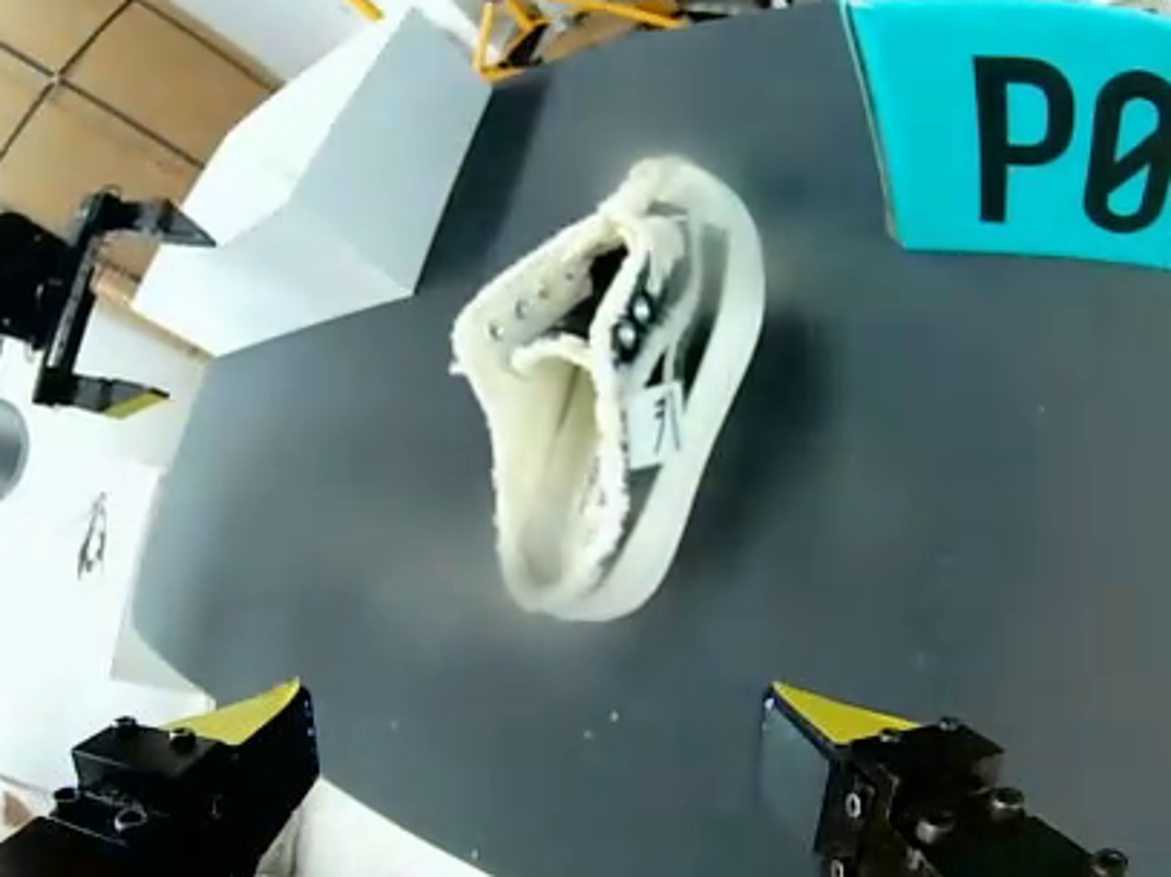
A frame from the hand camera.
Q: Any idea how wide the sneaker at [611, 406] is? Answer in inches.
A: 5.4
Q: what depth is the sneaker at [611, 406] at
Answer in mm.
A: 244
